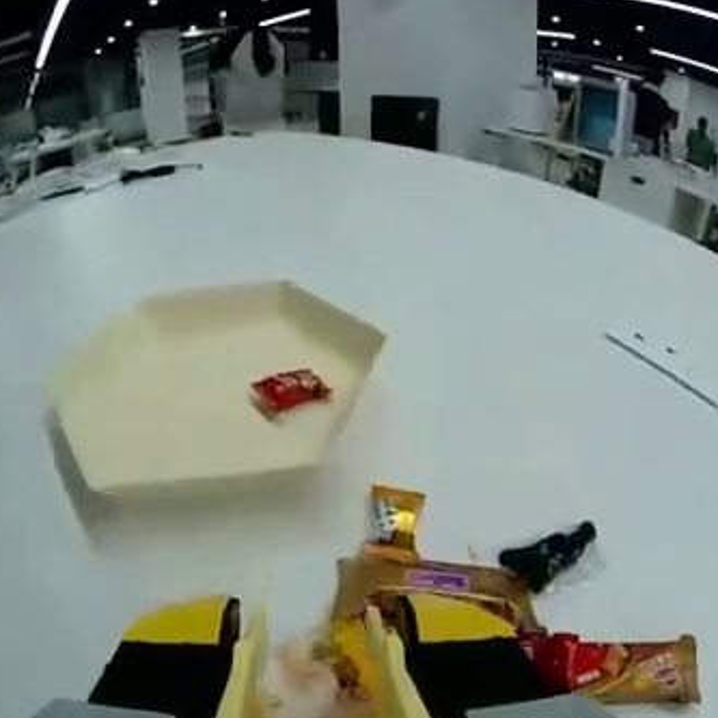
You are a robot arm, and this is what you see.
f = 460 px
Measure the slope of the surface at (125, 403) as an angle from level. 3°
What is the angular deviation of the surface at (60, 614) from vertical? 90°
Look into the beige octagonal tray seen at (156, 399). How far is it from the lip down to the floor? 2.8 centimetres
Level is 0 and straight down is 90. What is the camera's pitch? 35°
